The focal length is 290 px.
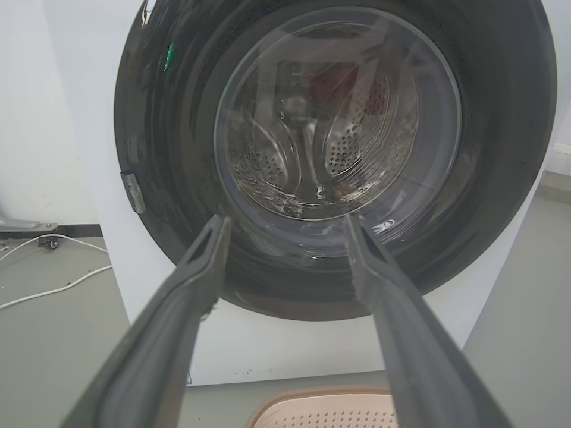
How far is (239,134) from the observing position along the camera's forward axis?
1.184ft

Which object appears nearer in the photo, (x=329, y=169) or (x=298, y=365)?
(x=329, y=169)

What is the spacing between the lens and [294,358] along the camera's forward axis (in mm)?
536

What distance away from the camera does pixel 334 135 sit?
15.54 inches

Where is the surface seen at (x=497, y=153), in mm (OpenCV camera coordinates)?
(253, -73, 338)

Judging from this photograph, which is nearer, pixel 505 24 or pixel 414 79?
pixel 505 24

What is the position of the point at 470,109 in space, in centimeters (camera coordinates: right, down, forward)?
(21.4, -12.1, 32.7)

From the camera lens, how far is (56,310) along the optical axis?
29.48 inches

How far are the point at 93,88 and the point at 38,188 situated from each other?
2.888 ft

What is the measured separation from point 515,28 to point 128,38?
0.365 m

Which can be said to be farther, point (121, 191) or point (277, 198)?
point (277, 198)

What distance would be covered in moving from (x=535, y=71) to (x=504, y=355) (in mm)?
637

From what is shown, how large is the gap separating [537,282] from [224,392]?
930 mm

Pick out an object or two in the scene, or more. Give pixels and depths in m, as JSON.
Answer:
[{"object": "door", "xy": [287, 221], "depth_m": 0.441}]

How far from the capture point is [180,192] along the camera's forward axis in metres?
0.342

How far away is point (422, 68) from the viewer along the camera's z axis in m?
0.327

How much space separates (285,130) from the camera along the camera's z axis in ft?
1.258

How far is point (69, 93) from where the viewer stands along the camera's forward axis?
29.4 cm
